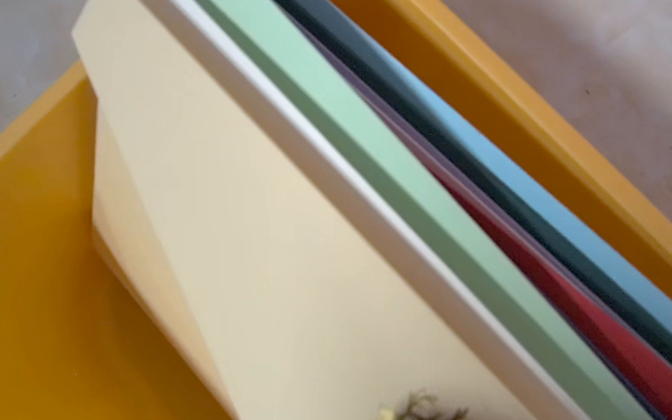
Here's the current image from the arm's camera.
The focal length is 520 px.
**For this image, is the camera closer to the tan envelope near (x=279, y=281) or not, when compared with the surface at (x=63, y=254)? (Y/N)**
Y

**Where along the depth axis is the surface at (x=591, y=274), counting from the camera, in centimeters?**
11.0 cm

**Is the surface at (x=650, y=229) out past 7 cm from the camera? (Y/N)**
Y

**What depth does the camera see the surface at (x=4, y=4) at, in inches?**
9.2 in

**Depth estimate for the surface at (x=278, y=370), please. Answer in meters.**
0.127 m

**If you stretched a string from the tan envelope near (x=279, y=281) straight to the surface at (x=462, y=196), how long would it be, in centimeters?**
4.4 cm

